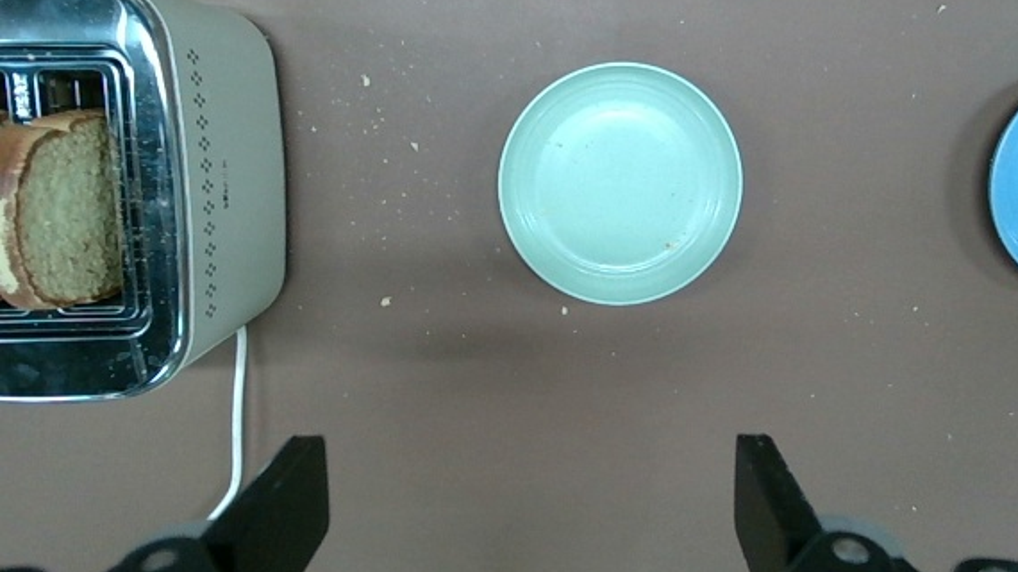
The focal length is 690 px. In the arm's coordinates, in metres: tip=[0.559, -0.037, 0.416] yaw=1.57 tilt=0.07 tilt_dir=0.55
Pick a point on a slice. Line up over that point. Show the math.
Slice: at (61, 238)
Spot straight below the gripper: (547, 189)
Offset right in the image ≈ -0.260 m
Offset up in the image ≈ 0.009 m (measured in the arm's xy plane; from this camera angle, the point appears below the landing spot)
Image right, in the arm's axes = (cos(yaw), sin(yaw)) = (cos(1.57), sin(1.57)) = (0.001, 1.000)
Image up, in the arm's axes = (-sin(yaw), cos(yaw)) = (-1.000, 0.001)
Move = offset right × image right + offset up × image up = -0.260 × (0.001, 1.000) + 0.009 × (-1.000, 0.001) = (-0.009, -0.260) m
New position = tip + move = (0.559, -0.037) + (-0.009, -0.260) = (0.550, -0.297) m
Length of the move = √((-0.009)² + (-0.260)²) = 0.260 m
Lined up already (within 0.02 m)? 0.260 ≥ 0.02, so no
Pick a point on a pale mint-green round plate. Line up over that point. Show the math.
Pale mint-green round plate: at (620, 167)
Spot straight below the gripper: (547, 189)
Offset right in the image ≈ 0.062 m
Offset up in the image ≈ 0.017 m
Image right, in the arm's axes = (cos(yaw), sin(yaw)) = (cos(1.57), sin(1.57)) = (0.001, 1.000)
Image up, in the arm's axes = (-sin(yaw), cos(yaw)) = (-1.000, 0.001)
Move = offset right × image right + offset up × image up = 0.062 × (0.001, 1.000) + 0.017 × (-1.000, 0.001) = (-0.017, 0.062) m
New position = tip + move = (0.559, -0.037) + (-0.017, 0.062) = (0.542, 0.025) m
Length of the move = √((-0.017)² + 0.062²) = 0.064 m
Lined up already (within 0.02 m)? 0.064 ≥ 0.02, so no
